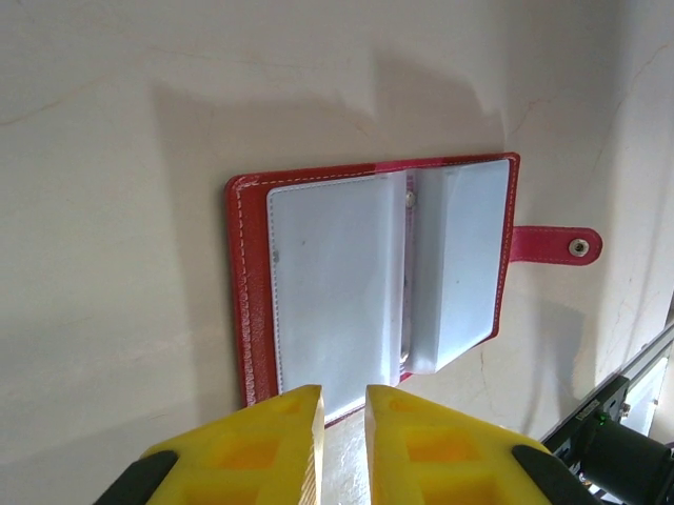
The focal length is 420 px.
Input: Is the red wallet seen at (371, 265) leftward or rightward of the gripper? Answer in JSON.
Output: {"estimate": "right"}
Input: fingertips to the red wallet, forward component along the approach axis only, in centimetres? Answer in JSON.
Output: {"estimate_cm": 6.9}
